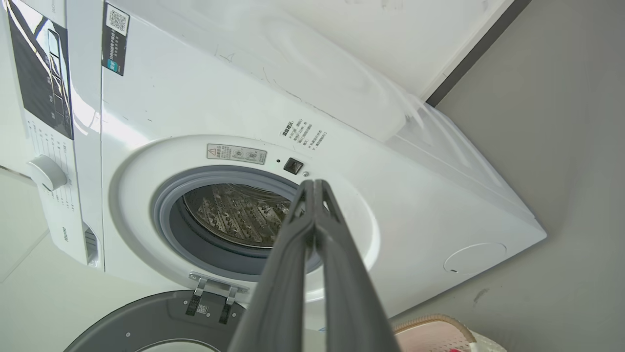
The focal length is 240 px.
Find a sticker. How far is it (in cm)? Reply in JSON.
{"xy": [218, 150], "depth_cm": 33.3}
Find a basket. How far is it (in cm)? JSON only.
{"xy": [435, 333], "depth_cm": 43.9}
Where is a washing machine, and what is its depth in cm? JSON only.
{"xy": [200, 105], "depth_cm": 27.1}
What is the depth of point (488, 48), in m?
0.75
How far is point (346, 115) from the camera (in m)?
0.30
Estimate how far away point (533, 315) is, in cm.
39.9
